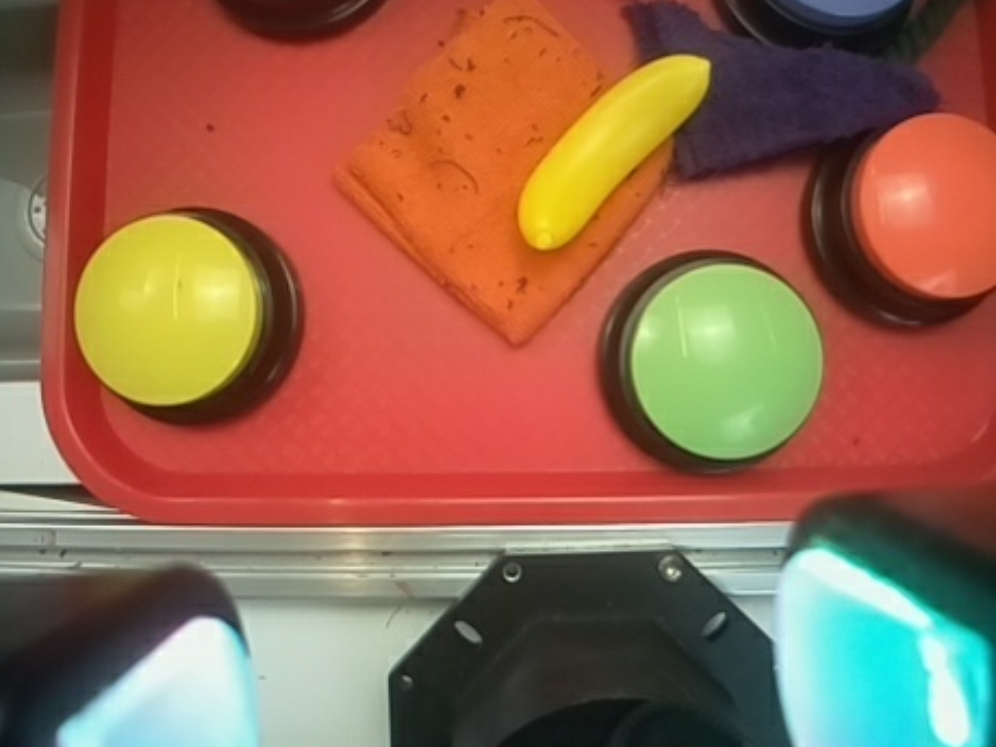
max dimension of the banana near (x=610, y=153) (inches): 3.4
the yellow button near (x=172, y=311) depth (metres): 0.250
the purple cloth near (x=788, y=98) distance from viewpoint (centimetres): 27.2
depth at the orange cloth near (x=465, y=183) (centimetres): 27.0
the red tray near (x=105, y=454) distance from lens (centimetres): 27.0
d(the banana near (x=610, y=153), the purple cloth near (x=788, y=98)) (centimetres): 7.8
